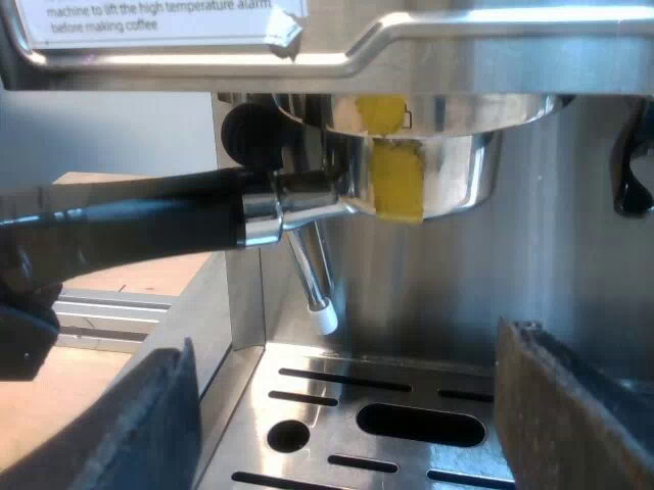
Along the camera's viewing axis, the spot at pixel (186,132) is 39.0 inches out.
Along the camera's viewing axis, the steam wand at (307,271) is 11.7 inches out.
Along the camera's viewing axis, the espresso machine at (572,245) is 10.7 inches out.
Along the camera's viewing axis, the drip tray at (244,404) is 11.6 inches out.
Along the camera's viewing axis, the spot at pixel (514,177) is 10.3 inches out.
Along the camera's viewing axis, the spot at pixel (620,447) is 3.0 inches out.
